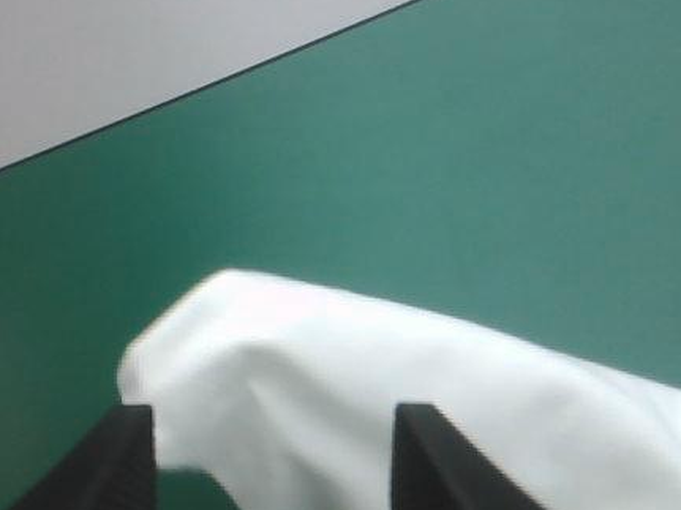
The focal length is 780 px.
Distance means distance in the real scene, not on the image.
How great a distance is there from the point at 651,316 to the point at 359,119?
0.133 metres

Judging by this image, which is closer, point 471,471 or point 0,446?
point 471,471

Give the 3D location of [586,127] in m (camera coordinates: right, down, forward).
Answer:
(0.095, -0.050, 0.316)

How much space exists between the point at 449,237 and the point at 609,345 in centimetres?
6.7

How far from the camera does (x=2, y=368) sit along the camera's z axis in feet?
0.991

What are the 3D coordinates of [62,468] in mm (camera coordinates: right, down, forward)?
(-34, 26, 92)

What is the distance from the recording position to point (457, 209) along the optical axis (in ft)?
1.006

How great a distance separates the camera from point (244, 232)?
312 millimetres

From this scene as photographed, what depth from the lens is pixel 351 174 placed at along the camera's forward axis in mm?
317

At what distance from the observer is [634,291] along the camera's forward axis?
28.9 centimetres

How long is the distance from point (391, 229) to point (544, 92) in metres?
0.085

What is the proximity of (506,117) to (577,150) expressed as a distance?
0.099ft

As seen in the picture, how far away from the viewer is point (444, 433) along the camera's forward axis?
107 mm

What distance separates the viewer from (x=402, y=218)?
30.7cm

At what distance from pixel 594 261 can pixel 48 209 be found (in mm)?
221

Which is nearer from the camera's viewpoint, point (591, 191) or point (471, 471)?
point (471, 471)

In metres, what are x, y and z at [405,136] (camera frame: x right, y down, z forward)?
(0.026, -0.048, 0.321)

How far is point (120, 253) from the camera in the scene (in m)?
0.315

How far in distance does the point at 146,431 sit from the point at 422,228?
20.9 centimetres

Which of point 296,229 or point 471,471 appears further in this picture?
point 296,229

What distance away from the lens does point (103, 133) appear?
0.339m
